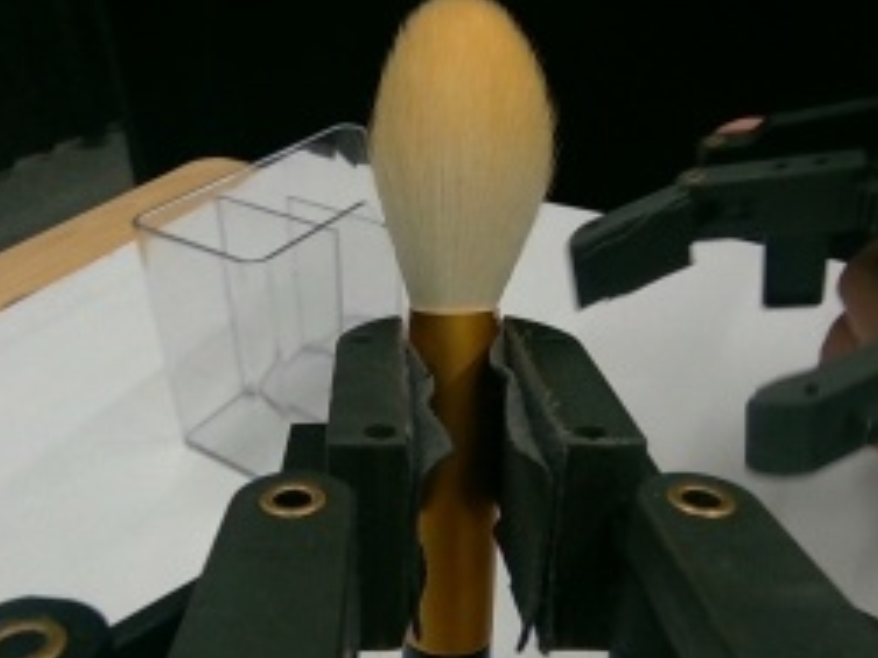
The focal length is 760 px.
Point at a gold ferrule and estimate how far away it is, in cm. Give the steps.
Pixel: (452, 337)
Opposite edges: (454, 316), (454, 652)
Size in pixels = 652 − 316 = 336 px
Physical size ≈ 4.5 cm
Depth = focal length × physical size ÷ size in pixels = 760 × 4.5 ÷ 336 = 10.2 cm
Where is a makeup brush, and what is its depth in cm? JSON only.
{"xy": [463, 110], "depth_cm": 9.4}
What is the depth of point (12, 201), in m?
2.174
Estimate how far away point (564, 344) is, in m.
0.101
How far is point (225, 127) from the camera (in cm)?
136.0
